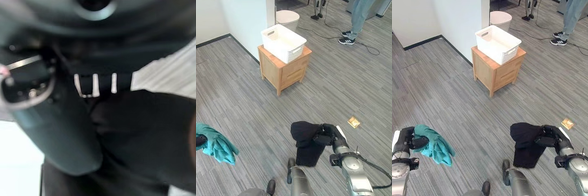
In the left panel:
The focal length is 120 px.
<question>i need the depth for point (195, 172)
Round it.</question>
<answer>9 centimetres</answer>
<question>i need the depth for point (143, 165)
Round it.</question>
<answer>8 centimetres</answer>
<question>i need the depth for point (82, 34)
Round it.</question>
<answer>5 centimetres</answer>
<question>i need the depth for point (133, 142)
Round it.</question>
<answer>8 centimetres</answer>
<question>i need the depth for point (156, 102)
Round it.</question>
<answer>10 centimetres</answer>
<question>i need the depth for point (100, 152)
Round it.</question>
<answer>7 centimetres</answer>
